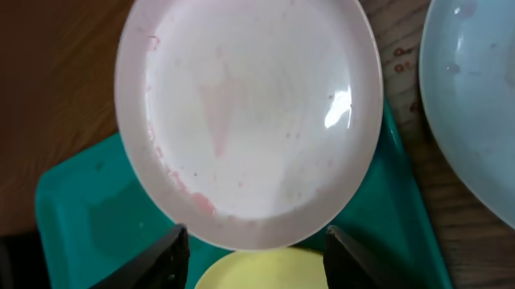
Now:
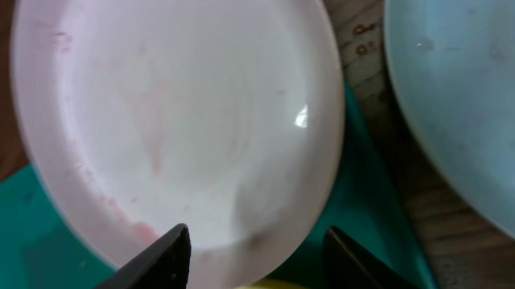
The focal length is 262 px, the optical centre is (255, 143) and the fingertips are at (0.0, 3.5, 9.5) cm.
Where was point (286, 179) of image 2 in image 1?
[327, 166]
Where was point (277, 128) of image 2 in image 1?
[323, 126]
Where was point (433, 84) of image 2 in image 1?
[456, 101]
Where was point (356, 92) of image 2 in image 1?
[391, 102]
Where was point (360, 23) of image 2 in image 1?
[400, 47]
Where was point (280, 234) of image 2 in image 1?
[315, 210]
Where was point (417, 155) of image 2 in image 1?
[438, 156]
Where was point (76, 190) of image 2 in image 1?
[147, 161]
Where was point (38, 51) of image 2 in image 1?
[135, 51]
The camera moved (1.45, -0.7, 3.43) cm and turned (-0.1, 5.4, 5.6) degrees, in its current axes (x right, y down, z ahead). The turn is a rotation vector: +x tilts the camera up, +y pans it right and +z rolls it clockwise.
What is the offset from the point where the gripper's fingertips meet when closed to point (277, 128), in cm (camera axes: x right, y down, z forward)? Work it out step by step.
Match in image 1: (323, 126)
Lens distortion: small
With the camera's turn undone = (323, 126) rotated by (0.1, -5.4, -5.6) degrees = (295, 121)
Disparity in x = 295 - 277 = 18 px
Pixels from centre = 295 - 255 = 40 px
Depth = (focal length · move right - pixels from centre · move ahead) / disparity = (262 · 1.45 - 40 · 3.43) / 18 = (379.9 - 137.2) / 18 = 242.7 / 18 = 13.5 cm
Right of the camera = (x - centre x) · depth / focal length = (277 - 255) · 13.5 / 262 = 1.1 cm
Down from the camera = (y - centre y) · depth / focal length = (128 - 143) · 13.5 / 262 = -0.8 cm
From the fingertips = (right, down, depth) - fingertips = (1.1, -0.8, 13.5) - (0.0, 3.5, 9.5) = (1.1, -4.3, 4.0) cm
If I closed now, would that point be between the fingertips? no
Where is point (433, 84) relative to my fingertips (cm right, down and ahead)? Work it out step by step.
Match in image 1: (456, 101)
Lens distortion: small, but there's too little parallax to triangulate reliably
Estimated depth ≈ 10.2 cm
Right of the camera = (x - centre x) · depth / focal length = (433 - 255) · 10.2 / 262 = 6.9 cm
Down from the camera = (y - centre y) · depth / focal length = (84 - 143) · 10.2 / 262 = -2.3 cm
From the fingertips = (right, down, depth) - fingertips = (6.9, -2.3, 10.2) - (0.0, 3.5, 9.5) = (6.9, -5.8, 0.7) cm
If I closed now, would that point be between the fingertips? no
